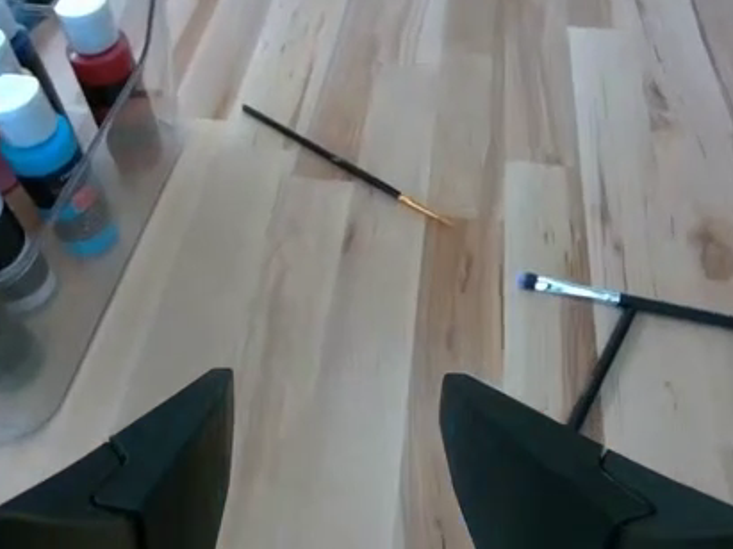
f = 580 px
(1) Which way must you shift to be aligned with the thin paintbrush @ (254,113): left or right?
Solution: left
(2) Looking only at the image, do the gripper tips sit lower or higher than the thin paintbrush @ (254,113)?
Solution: lower
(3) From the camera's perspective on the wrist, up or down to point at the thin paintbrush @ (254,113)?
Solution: up
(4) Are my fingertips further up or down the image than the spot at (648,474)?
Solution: up
